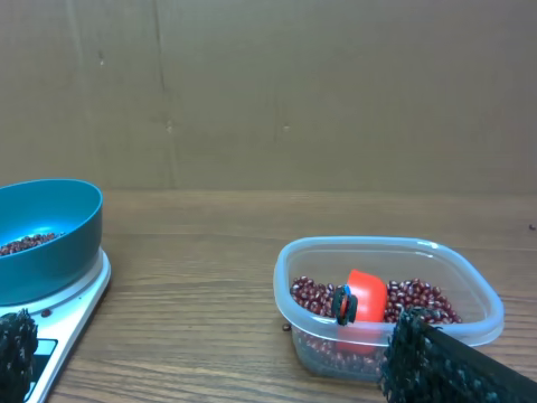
> How far apart are the fingertips and the bowl at x=44, y=206 (centimetres)?
Approx. 39.6 centimeters
> Does the TCP fall short of the scale at x=71, y=303 after 29 centimeters along its heading?
No
